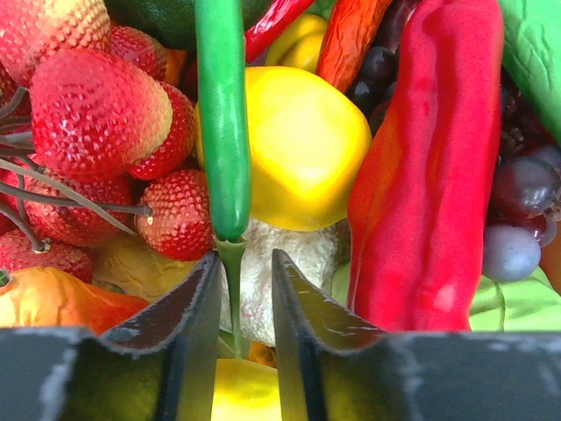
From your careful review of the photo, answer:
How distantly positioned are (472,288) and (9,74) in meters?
0.164

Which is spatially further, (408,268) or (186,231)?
(186,231)

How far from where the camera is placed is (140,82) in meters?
0.103

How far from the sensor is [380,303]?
0.360 ft

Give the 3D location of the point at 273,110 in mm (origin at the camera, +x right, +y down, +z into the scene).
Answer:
(-3, -37, 142)

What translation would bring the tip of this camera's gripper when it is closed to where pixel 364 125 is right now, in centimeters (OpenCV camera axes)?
(4.7, -5.2, 0.4)

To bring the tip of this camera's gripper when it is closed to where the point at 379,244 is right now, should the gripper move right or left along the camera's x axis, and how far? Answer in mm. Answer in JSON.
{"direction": "right", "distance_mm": 44}

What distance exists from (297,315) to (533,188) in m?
0.095

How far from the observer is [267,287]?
0.185m

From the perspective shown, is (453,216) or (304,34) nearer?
(453,216)

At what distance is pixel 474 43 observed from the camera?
0.127 metres

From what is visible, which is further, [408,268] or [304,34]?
[304,34]

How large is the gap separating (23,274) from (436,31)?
151mm

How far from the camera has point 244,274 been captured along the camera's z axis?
0.185 m

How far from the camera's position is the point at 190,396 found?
6.5 centimetres

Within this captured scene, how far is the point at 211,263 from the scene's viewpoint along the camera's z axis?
0.406ft

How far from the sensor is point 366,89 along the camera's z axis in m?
0.194

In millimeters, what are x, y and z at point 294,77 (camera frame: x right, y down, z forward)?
(5, -52, 150)

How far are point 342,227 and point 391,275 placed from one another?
82mm

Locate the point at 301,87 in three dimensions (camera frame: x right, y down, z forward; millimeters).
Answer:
(8, -48, 147)

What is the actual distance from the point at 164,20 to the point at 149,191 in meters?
0.070

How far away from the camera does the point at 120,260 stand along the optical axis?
15.0cm

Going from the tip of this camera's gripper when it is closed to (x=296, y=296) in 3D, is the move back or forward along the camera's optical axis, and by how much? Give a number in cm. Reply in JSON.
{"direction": "back", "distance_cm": 5.2}

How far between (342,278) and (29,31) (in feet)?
0.510

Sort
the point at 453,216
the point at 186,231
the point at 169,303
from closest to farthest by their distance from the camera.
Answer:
the point at 169,303 < the point at 453,216 < the point at 186,231

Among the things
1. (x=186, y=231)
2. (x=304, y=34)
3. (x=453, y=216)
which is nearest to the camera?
(x=453, y=216)

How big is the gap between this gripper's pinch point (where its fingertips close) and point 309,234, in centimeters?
4.6
